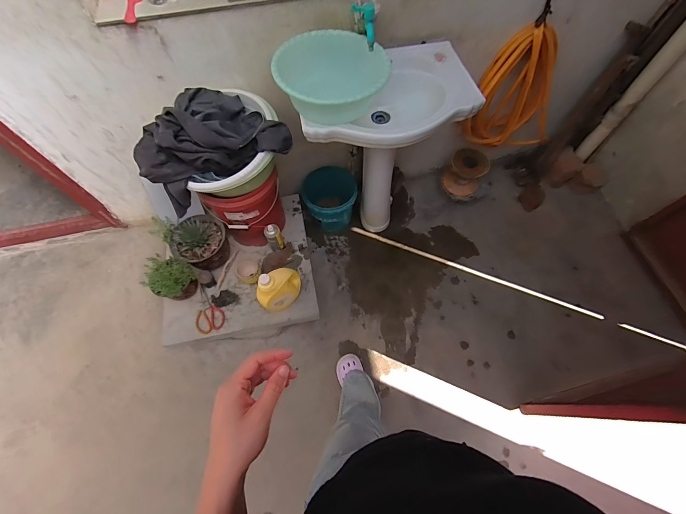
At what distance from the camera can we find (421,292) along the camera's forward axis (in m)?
1.53

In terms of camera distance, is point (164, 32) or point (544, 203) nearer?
point (164, 32)

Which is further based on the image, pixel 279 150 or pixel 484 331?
pixel 484 331

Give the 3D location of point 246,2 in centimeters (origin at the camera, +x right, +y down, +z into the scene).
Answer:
(-28.6, -75.2, 91.0)

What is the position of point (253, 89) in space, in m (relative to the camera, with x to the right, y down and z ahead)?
(-0.321, -0.602, 1.106)

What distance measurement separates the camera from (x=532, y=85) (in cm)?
125.1

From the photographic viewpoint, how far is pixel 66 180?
4.461 ft

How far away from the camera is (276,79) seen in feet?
2.90

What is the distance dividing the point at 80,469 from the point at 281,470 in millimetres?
744

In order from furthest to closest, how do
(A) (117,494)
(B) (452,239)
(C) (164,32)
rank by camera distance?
1. (B) (452,239)
2. (A) (117,494)
3. (C) (164,32)

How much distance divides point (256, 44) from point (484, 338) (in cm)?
148.7

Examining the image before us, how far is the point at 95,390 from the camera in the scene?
1.32 meters

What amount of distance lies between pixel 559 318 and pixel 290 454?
1360mm

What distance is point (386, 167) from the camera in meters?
1.32

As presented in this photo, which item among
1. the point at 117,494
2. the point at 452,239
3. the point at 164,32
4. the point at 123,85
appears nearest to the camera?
the point at 164,32

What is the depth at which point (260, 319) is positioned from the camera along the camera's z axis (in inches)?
51.47

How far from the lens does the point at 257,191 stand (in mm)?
1195

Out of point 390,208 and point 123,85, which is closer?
point 123,85

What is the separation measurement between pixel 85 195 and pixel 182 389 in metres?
1.02

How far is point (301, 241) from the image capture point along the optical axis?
1.48m

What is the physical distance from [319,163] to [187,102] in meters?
0.62

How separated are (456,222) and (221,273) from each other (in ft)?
4.03

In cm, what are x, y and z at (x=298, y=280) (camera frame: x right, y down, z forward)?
(-18.5, 9.9, 128.3)
